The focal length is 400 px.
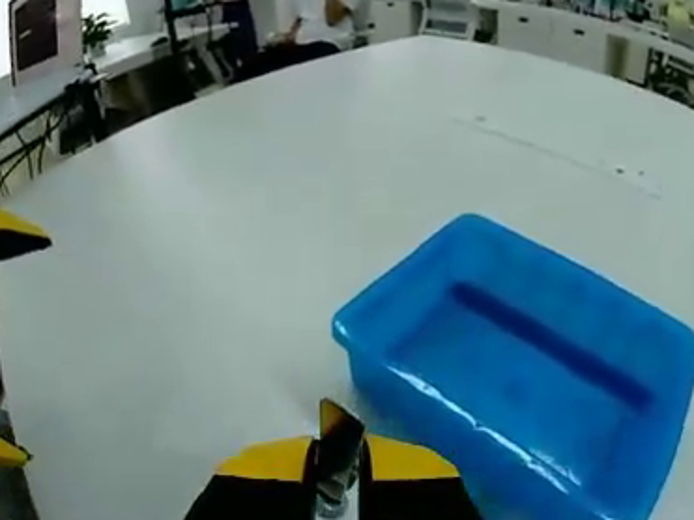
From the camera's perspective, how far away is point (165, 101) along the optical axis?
211.3 cm

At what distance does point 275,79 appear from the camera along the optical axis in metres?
0.702

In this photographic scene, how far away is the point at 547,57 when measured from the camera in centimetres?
201.4

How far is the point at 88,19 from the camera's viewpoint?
1927 millimetres

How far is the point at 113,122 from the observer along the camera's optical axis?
1.816m

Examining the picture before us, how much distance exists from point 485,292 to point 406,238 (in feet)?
0.287

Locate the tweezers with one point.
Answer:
[333, 427]

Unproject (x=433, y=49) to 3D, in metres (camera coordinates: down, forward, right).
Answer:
(-0.498, 0.833, 0.209)

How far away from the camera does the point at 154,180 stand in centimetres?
42.3

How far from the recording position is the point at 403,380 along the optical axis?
0.157 metres

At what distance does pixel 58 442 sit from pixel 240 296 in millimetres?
165

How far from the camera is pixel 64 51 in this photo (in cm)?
50.1

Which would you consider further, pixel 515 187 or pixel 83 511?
pixel 515 187

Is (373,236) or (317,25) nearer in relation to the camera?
(373,236)

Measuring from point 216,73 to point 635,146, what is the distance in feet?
6.917

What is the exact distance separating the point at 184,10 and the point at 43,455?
5.817 feet

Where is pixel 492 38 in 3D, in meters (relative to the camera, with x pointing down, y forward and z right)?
(-1.556, 2.355, 1.050)

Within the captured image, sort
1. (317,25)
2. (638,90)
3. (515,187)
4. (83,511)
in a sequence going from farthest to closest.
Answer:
(317,25)
(638,90)
(515,187)
(83,511)

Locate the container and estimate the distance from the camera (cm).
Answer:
[515,367], 20.7 cm
